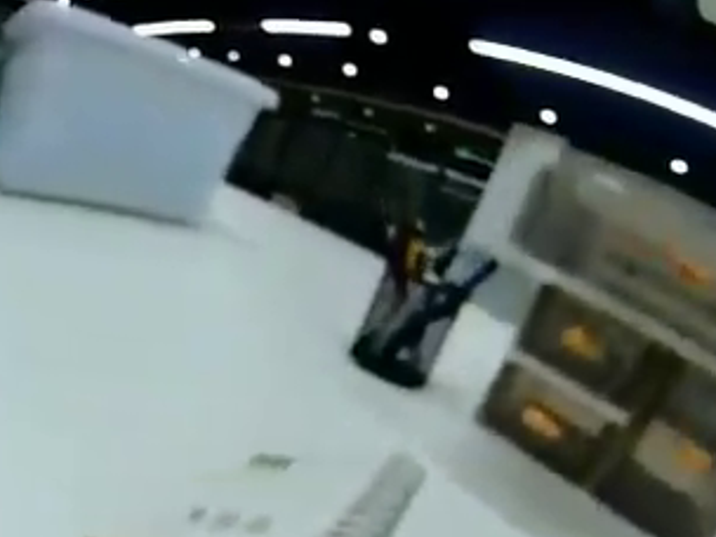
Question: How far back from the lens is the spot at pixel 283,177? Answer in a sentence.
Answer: I'd say 590.2 cm.

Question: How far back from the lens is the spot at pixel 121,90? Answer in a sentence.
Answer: I'd say 56.0 cm.

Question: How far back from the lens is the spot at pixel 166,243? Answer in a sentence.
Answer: I'd say 59.0 cm.

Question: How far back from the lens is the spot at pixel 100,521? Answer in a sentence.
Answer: I'd say 14.6 cm.

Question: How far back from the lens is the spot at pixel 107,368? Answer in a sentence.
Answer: I'd say 25.3 cm.

